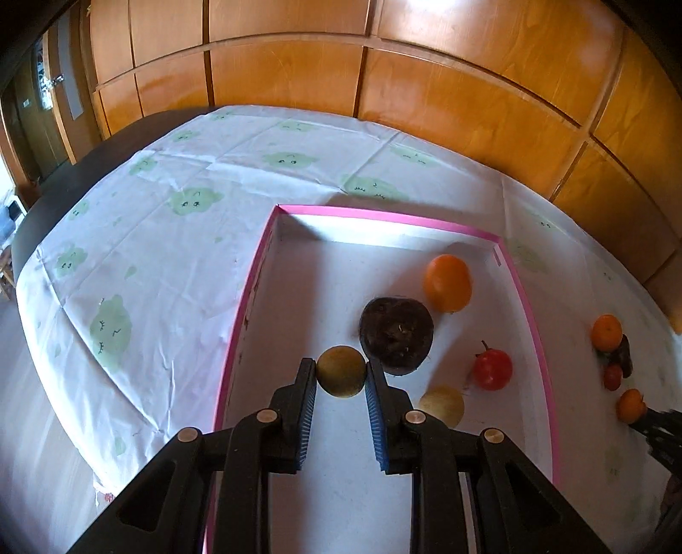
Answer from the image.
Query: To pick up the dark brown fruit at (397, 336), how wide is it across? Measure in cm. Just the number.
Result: 4.2
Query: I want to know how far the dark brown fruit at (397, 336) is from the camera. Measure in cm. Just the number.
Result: 13.4
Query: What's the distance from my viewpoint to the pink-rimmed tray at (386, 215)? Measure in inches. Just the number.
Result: 7.4
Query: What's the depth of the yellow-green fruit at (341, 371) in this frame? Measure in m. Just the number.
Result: 0.107
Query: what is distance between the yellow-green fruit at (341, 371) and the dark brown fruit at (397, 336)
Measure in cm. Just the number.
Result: 4.1
